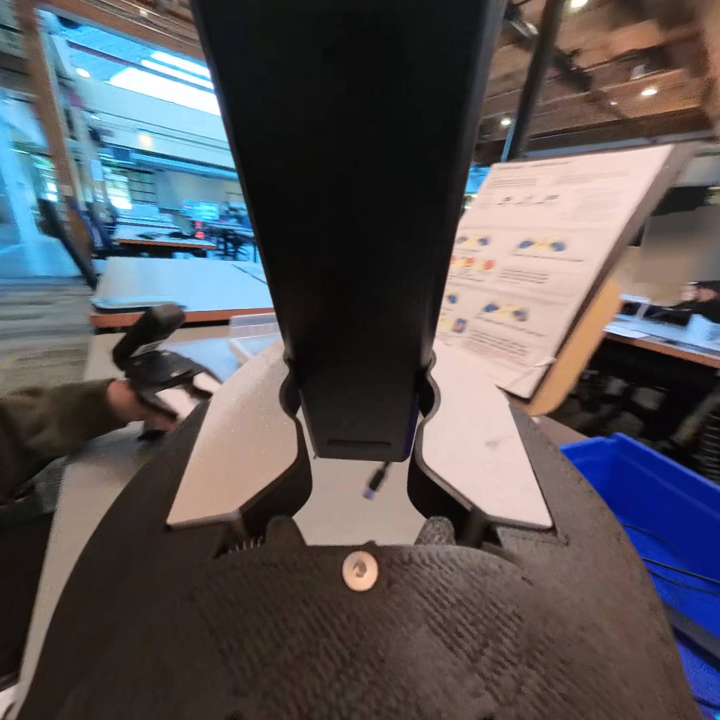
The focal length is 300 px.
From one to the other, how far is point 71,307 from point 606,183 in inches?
164.22

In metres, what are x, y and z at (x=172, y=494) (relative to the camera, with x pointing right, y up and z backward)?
(-0.041, -0.029, -0.065)

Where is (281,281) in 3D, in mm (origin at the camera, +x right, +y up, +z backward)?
(-21, 21, -81)

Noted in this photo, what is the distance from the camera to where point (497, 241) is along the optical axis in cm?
56.6

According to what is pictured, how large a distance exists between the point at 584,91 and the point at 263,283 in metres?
5.88

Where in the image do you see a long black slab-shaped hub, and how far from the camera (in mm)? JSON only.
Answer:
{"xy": [350, 233], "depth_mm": 71}

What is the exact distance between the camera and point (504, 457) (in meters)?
0.07

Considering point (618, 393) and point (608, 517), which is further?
point (618, 393)

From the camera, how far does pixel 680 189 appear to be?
1.11 m

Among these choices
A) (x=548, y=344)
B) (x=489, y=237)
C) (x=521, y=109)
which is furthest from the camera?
(x=521, y=109)

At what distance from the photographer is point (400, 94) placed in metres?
0.05

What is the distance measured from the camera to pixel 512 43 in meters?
3.82

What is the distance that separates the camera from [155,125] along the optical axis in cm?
494.2

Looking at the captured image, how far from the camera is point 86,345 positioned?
2303 mm

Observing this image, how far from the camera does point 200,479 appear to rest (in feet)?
0.23

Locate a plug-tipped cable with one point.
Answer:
(375, 483)

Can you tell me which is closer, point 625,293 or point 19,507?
point 19,507

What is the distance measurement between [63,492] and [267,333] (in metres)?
0.48

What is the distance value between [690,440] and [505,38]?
4.99 meters
